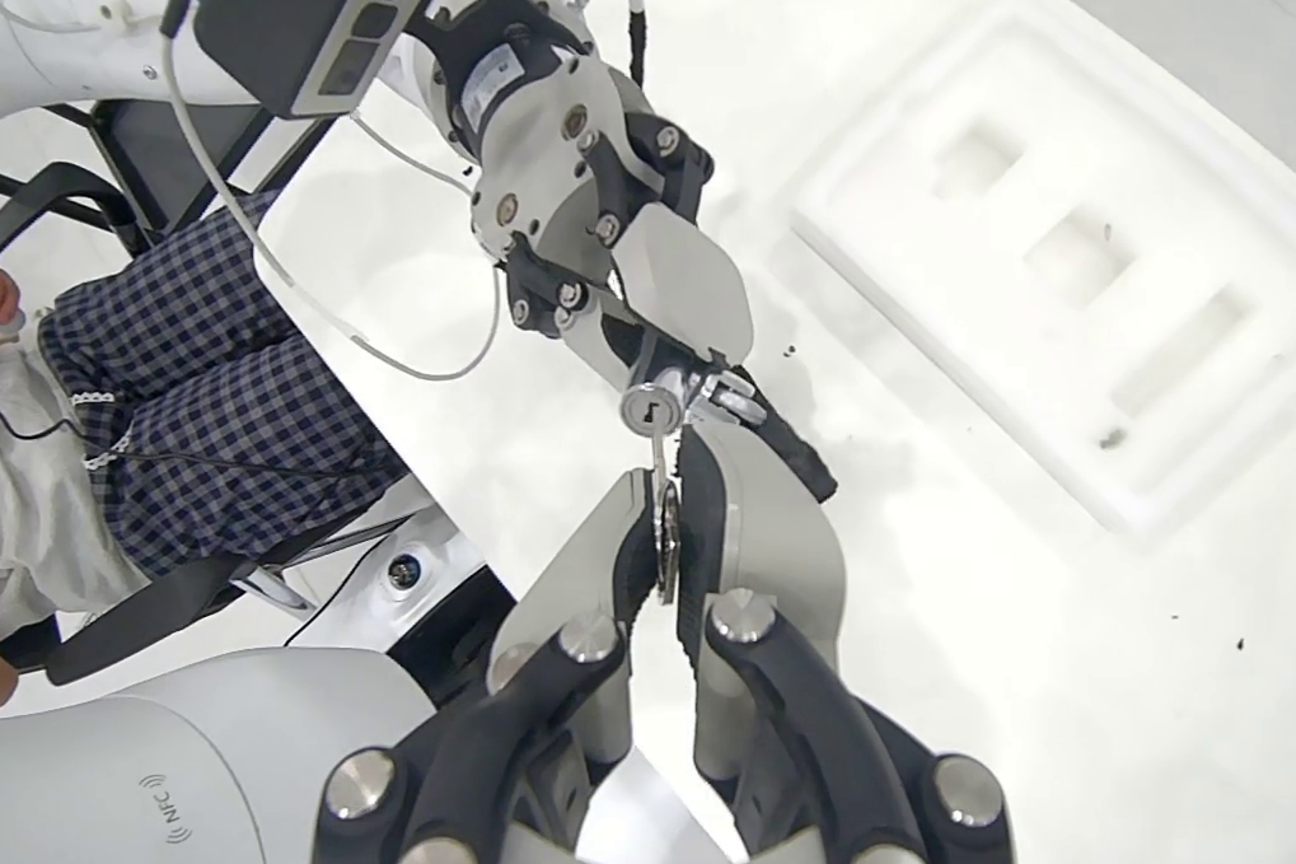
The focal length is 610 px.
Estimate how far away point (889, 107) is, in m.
0.394
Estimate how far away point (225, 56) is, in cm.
14.4
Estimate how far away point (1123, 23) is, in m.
0.938
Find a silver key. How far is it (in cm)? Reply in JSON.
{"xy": [659, 500], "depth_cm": 11.8}
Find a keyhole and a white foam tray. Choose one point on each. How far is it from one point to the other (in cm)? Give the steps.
Keyhole: pixel (650, 411), depth ≈ 17.0 cm
White foam tray: pixel (1089, 290), depth ≈ 37.0 cm
Gap across the image ≈ 28.2 cm
Depth gap = 37.0 − 17.0 = 20.0 cm
Straight-line distance = √(gap across the image² + depth gap²) = √(28.2² + 20.0²) = 34.6 cm
